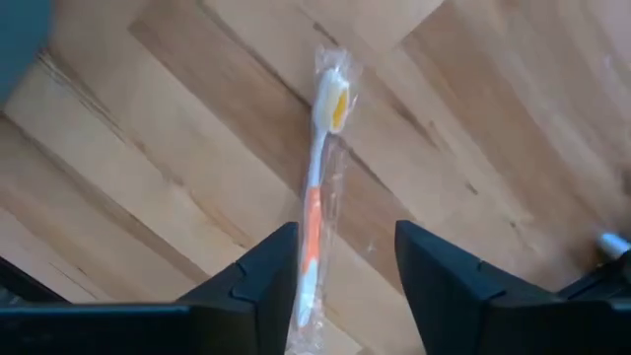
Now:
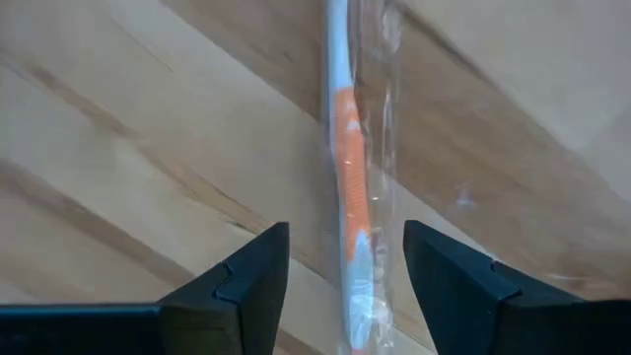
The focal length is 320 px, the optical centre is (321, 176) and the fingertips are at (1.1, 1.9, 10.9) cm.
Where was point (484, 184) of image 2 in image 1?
[383, 241]
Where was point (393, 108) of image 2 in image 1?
[339, 198]
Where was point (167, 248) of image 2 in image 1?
[193, 256]
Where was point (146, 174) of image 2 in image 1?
[190, 209]
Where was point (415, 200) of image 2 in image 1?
[345, 244]
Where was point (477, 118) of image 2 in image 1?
[381, 208]
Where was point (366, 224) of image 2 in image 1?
[316, 255]
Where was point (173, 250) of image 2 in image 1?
[196, 258]
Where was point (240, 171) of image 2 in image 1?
[248, 215]
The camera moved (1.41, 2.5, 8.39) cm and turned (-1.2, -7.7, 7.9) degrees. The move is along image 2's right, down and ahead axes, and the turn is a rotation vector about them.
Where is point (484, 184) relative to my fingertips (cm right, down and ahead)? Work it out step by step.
In image 1: (383, 241)
Lens distortion: small
Corrected for the turn = (383, 241) rotated by (1.2, 7.7, -7.9) degrees = (437, 224)
Disparity in x = 437 - 484 = -47 px
Pixels from centre = 437 - 321 = 116 px
Depth = (focal length * move right - pixels from centre * move ahead) / disparity = (320 * 1.41 - 116 * 8.39) / (-47) = (451.2 - 973.24) / (-47) = -522.04 / (-47) = 11.1 cm
Right of the camera = (x - centre x) * depth / focal length = (484 - 321) * 11.1 / 320 = 5.7 cm
Down from the camera = (y - centre y) * depth / focal length = (184 - 176) * 11.1 / 320 = 0.3 cm
Offset = (right, down, depth) - fingertips = (5.7, 0.3, 11.1) - (1.1, 1.9, 10.9) = (4.6, -1.6, 0.2) cm
Would the fingertips close on that exact spot? maybe
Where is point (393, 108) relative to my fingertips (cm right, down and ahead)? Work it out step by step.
In image 1: (339, 198)
Lens distortion: small
Corrected for the turn = (339, 198) rotated by (1.2, 7.7, -7.9) degrees = (385, 186)
Disparity in y = 186 - 108 = 78 px
Pixels from centre = 186 - 176 = 10 px
Depth = (focal length * move down - pixels from centre * move ahead) / disparity = (320 * 2.5 - 10 * 8.39) / 78 = (800 - 83.9) / 78 = 716.1 / 78 = 9.2 cm
Right of the camera = (x - centre x) * depth / focal length = (393 - 321) * 9.2 / 320 = 2.1 cm
Down from the camera = (y - centre y) * depth / focal length = (108 - 176) * 9.2 / 320 = -2.0 cm
Offset = (right, down, depth) - fingertips = (2.1, -2.0, 9.2) - (1.1, 1.9, 10.9) = (1.0, -3.9, -1.7) cm
Would the fingertips close on that exact spot? no
